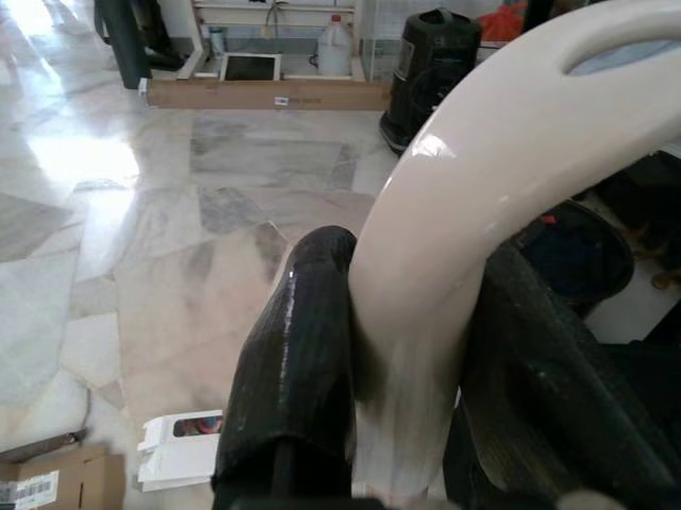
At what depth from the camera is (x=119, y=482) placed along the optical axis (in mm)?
703

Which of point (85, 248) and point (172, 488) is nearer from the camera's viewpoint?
point (172, 488)

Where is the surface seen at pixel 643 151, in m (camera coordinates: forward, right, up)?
(0.082, 0.057, 0.018)

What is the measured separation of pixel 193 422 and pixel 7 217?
2.848 ft

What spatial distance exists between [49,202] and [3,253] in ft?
0.688

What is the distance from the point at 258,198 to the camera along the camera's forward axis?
1.265 meters

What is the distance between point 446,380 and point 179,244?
3.687 ft

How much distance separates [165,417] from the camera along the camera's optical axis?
756mm

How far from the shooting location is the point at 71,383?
83.0 cm

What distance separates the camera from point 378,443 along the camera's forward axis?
86mm

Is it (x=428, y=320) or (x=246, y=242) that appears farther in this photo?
(x=246, y=242)

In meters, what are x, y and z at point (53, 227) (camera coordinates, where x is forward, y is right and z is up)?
(1.144, -0.769, 0.051)

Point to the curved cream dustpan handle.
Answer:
(500,139)

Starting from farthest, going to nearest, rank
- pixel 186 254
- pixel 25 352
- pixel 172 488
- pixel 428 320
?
pixel 186 254 → pixel 25 352 → pixel 172 488 → pixel 428 320

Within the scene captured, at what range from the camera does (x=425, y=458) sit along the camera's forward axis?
9.1 centimetres

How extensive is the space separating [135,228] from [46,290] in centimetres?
25.7

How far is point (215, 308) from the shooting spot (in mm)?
964

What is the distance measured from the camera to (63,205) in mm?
1216
